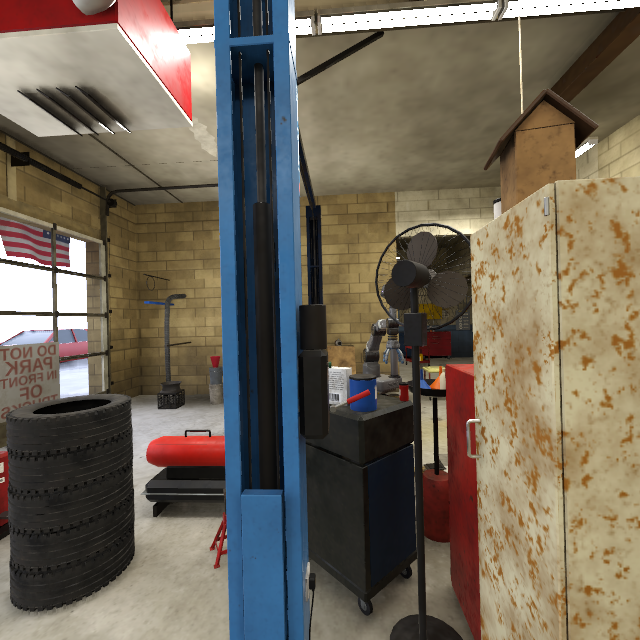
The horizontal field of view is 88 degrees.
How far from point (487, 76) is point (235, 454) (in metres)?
4.366

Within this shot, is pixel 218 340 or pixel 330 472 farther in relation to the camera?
pixel 218 340

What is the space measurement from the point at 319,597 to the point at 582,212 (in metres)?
2.070

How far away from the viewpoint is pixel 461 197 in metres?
6.537

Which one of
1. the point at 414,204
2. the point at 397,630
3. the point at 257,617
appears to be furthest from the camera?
the point at 414,204

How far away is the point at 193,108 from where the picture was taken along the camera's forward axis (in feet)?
12.803

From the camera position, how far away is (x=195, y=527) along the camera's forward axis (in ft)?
7.818

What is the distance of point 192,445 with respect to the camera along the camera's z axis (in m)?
2.575

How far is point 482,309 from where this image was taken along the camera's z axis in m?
1.075

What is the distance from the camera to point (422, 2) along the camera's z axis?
224.9cm

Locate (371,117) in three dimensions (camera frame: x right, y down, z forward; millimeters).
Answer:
(647, -2544, 4164)

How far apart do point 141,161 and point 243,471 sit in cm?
547.5

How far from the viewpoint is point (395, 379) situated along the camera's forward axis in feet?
7.774

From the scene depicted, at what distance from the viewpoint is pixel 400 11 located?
226.5 centimetres

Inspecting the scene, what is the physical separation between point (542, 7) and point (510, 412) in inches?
115.21

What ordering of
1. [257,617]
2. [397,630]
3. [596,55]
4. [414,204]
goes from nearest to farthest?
[257,617]
[397,630]
[596,55]
[414,204]

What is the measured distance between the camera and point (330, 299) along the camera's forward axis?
6.703 metres

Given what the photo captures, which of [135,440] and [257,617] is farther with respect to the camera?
[135,440]

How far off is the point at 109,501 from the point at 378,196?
6367mm

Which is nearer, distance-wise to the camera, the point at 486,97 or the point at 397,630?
the point at 397,630

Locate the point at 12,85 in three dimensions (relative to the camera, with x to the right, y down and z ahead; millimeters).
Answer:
(-1780, -1358, 1919)

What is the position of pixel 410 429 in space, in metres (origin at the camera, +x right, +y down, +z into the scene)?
(0.501, 0.607, 1.836)

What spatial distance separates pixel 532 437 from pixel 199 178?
20.549 ft
